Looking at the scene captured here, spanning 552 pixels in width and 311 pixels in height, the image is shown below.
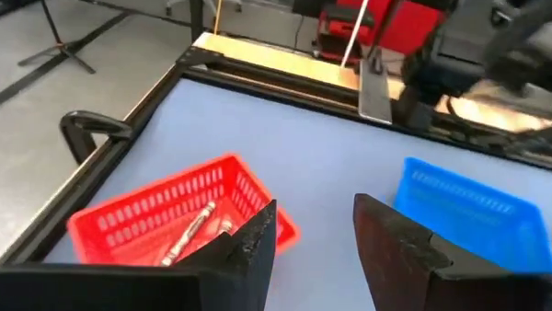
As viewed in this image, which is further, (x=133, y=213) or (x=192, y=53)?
(x=192, y=53)

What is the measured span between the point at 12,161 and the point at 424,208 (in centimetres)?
158.0

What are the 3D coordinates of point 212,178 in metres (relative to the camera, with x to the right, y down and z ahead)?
(-0.063, 0.022, 0.298)

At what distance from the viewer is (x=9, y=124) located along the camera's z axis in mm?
1403

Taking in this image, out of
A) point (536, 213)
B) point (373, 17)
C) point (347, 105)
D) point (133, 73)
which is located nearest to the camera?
point (536, 213)

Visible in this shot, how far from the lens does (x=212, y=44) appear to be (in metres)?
0.549

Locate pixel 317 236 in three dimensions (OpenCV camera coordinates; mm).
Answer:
(44, 85, 314)

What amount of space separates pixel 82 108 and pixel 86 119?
1464mm

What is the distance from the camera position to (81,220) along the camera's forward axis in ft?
0.756

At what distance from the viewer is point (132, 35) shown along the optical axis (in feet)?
6.976

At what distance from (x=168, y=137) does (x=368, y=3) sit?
2508 millimetres

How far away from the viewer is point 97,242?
246mm

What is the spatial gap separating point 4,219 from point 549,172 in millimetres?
1558

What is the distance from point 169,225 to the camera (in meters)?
0.291

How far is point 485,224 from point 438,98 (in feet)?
0.580

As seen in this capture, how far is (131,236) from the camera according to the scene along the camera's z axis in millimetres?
272

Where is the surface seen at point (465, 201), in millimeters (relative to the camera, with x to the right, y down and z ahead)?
(222, 54, 341)

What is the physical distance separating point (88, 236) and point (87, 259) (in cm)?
2.8

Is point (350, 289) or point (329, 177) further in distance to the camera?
point (329, 177)

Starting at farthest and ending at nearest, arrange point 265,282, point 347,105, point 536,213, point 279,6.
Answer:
point 279,6, point 347,105, point 536,213, point 265,282

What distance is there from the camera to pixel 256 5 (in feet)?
9.478

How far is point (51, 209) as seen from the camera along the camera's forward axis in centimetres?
27.3

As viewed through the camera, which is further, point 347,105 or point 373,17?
point 373,17
